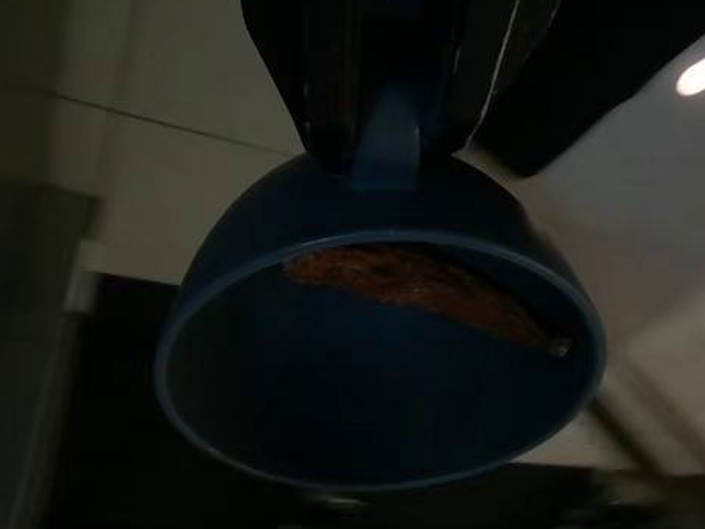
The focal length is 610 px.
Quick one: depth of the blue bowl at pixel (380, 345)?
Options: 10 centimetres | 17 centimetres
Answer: 17 centimetres
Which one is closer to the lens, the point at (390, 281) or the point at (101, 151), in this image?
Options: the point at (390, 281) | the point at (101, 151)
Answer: the point at (390, 281)
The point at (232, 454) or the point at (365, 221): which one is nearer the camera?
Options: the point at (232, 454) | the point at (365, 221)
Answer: the point at (365, 221)
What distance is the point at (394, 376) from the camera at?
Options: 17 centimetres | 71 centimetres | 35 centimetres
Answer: 17 centimetres
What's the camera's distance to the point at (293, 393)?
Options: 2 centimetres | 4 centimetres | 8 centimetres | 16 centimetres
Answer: 16 centimetres
